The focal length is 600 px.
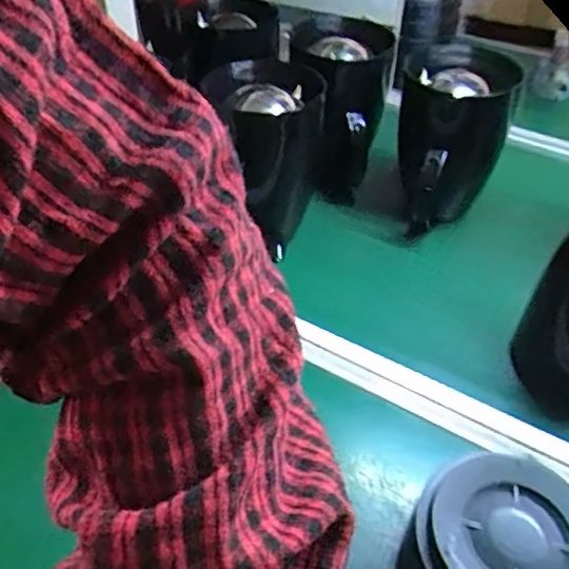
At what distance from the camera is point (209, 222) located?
0.199 meters

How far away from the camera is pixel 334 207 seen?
2.496ft

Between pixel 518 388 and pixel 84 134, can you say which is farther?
pixel 518 388

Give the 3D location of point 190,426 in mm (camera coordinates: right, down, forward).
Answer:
(-30, 45, 190)

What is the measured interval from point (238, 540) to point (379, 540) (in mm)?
306

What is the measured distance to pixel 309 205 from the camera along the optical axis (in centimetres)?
76.2

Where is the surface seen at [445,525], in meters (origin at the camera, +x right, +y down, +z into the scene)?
(0.103, 0.155, 0.386)

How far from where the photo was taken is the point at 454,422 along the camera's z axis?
53.5cm

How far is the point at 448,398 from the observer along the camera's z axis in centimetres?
54.8

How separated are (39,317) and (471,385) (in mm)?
498

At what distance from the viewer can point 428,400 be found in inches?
21.65

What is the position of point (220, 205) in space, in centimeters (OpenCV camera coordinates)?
(-2.2, -2.7, 20.4)

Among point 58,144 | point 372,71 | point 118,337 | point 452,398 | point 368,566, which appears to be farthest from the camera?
point 372,71

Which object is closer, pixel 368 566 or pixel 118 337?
pixel 118 337

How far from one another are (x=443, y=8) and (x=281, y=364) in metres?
0.819

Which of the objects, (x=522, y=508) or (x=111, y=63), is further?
(x=522, y=508)

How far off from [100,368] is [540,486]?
1.097 feet

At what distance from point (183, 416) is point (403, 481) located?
14.03 inches

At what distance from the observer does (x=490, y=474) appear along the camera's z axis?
16.08 inches

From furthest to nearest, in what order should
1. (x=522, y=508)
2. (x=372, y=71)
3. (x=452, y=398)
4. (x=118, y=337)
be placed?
(x=372, y=71) → (x=452, y=398) → (x=522, y=508) → (x=118, y=337)

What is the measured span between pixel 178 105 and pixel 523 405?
494mm

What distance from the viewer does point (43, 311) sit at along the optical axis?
191 mm

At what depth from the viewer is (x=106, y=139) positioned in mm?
182
